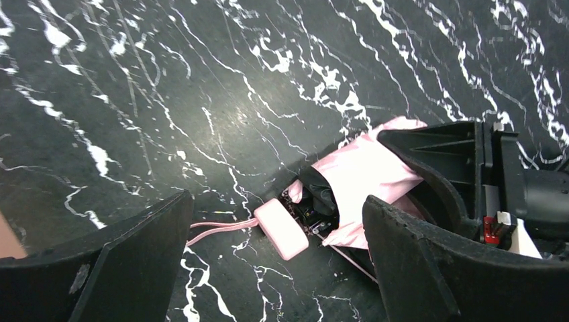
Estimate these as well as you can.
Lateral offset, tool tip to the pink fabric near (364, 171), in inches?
About 2.8 inches to the right, I think.
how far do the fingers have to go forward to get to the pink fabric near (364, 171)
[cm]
6.5 centimeters ahead.
